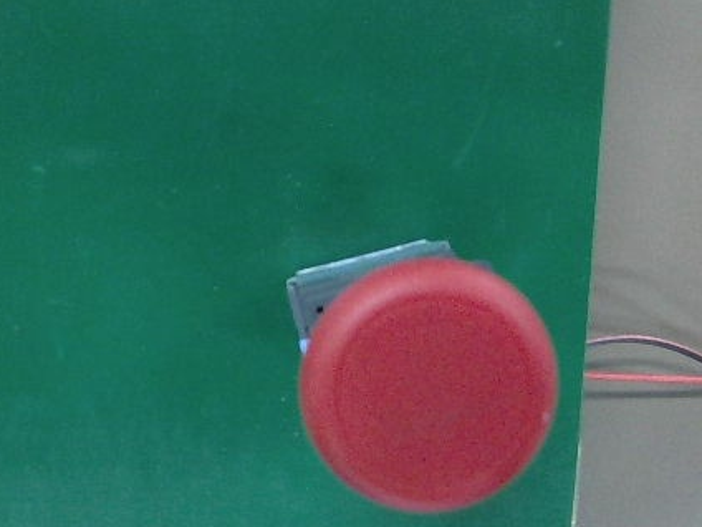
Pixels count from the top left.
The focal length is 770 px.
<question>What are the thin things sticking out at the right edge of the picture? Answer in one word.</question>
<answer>Wires</answer>
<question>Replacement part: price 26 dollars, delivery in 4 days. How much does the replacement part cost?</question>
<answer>The replacement part costs 26 dollars.</answer>
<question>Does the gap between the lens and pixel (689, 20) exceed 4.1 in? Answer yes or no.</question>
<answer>Yes</answer>
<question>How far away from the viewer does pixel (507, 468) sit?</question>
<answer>It's about 5.6 in away.</answer>
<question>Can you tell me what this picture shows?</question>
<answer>A large round red button sits over a grey piece on a green surface, with a red wire and a dark wire on the grey area to the right.</answer>
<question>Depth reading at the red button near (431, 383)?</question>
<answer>That's 5.4 in.</answer>
